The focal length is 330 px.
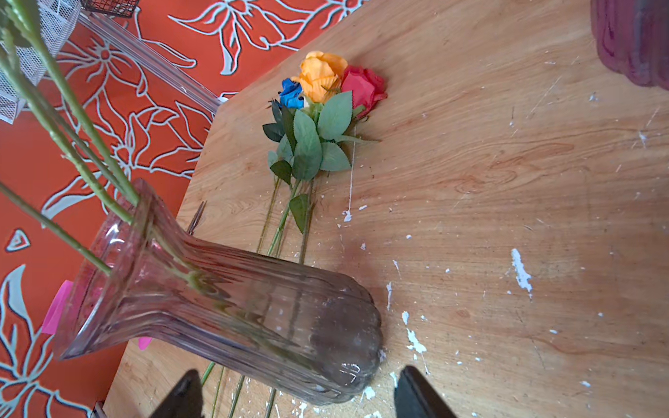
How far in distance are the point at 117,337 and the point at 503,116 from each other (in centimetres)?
31.5

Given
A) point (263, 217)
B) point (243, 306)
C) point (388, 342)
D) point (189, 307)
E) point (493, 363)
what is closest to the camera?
point (189, 307)

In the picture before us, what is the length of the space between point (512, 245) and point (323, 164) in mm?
226

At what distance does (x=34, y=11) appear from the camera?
4.94 inches

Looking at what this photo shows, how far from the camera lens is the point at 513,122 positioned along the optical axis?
28.3 cm

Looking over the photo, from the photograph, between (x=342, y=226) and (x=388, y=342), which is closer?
(x=388, y=342)

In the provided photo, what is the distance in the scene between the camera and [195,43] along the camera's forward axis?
2.393 feet

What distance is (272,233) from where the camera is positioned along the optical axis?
1.502 feet

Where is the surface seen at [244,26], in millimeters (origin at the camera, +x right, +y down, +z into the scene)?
(-192, -359, 658)

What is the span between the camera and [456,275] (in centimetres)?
26.4

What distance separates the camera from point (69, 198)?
0.648 m

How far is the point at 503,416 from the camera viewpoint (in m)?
0.213

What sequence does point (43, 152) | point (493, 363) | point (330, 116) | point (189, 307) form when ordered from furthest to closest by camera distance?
point (43, 152), point (330, 116), point (493, 363), point (189, 307)

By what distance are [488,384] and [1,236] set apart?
81.5cm

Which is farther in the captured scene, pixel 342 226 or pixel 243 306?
pixel 342 226

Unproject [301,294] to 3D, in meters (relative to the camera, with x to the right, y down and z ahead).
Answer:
(-0.025, 0.057, 0.234)

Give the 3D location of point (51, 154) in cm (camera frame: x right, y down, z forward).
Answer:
(-60.3, -10.8, 63.0)

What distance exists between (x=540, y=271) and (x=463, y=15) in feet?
0.907

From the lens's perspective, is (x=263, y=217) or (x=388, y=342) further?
(x=263, y=217)

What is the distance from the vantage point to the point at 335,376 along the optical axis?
0.249m

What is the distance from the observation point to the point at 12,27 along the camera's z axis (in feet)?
0.396

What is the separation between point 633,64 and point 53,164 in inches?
34.69

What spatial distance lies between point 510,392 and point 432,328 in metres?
0.059
